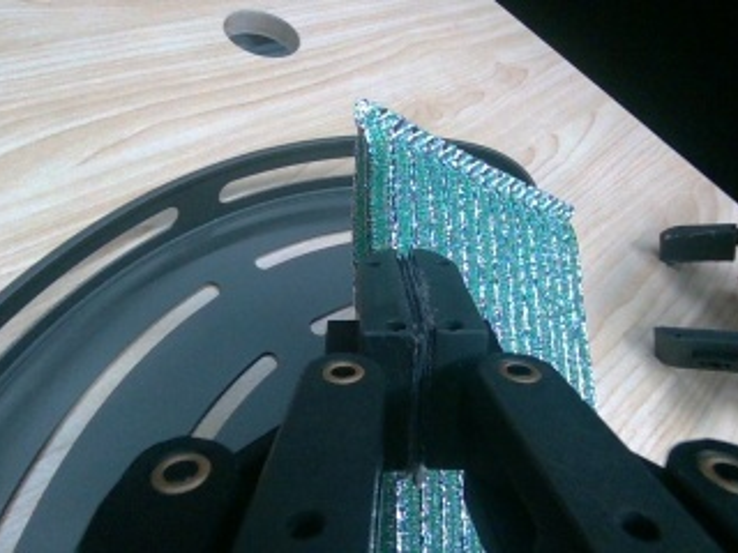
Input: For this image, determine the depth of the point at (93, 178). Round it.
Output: 23 cm
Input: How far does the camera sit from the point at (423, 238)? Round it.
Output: 14 cm
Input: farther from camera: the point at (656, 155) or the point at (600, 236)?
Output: The point at (656, 155)
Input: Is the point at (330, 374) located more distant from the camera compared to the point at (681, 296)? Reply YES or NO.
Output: NO
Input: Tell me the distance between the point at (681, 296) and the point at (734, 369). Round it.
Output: 7 cm
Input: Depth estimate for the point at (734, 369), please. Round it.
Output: 25 cm
